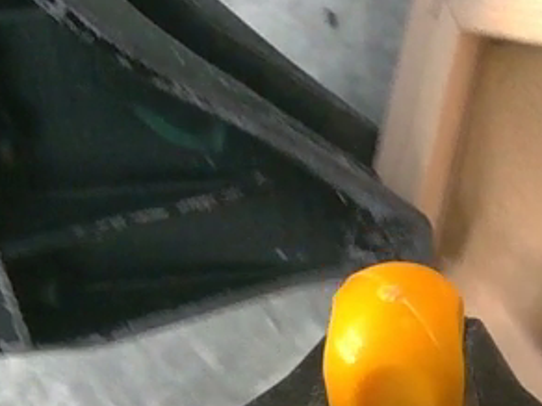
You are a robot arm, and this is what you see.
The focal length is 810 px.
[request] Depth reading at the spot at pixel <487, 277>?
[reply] around 0.165 m
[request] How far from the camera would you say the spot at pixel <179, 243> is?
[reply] around 0.161 m
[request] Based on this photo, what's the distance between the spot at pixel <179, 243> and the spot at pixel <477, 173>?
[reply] around 0.063 m
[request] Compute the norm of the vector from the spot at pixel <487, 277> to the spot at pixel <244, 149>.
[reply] around 0.057 m
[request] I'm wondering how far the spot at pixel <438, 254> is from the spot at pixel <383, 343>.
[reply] around 0.097 m
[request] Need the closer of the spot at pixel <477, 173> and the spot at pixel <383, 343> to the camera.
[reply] the spot at pixel <383, 343>
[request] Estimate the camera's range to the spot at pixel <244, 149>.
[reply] around 0.151 m
